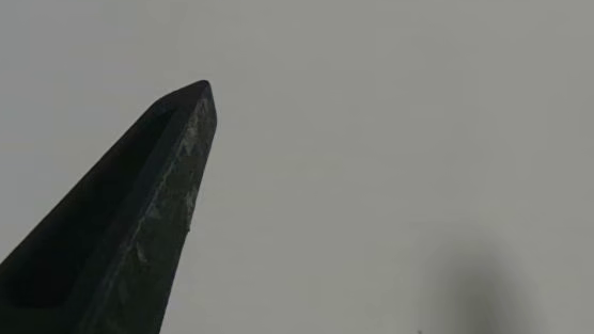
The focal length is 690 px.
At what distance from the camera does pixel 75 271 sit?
0.279ft

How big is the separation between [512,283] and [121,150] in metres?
0.13

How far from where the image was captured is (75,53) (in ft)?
0.95

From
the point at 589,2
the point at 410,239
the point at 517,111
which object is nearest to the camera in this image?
the point at 410,239

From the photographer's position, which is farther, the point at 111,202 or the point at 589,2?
the point at 589,2

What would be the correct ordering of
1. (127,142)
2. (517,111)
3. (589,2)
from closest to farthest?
(127,142) → (517,111) → (589,2)

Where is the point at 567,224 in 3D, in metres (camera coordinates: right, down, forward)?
(0.081, 0.018, 0.199)

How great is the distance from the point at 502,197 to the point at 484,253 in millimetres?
21

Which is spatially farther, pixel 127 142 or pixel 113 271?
pixel 127 142

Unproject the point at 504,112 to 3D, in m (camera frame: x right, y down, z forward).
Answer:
(0.073, -0.019, 0.233)

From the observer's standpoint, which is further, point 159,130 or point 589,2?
point 589,2

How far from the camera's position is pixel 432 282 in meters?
0.20

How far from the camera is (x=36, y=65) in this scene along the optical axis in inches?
11.38

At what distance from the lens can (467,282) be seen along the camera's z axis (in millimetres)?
193

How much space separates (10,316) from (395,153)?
0.536ft

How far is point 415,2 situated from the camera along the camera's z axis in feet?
0.92

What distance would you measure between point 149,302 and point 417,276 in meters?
0.12

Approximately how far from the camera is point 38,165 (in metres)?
0.25

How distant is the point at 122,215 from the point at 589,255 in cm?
14.7

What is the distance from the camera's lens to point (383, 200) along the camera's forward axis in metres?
0.22

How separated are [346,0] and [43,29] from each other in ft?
0.42

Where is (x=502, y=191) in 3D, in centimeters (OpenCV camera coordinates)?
(6.5, 0.8, 21.1)

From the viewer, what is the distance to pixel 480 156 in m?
0.22
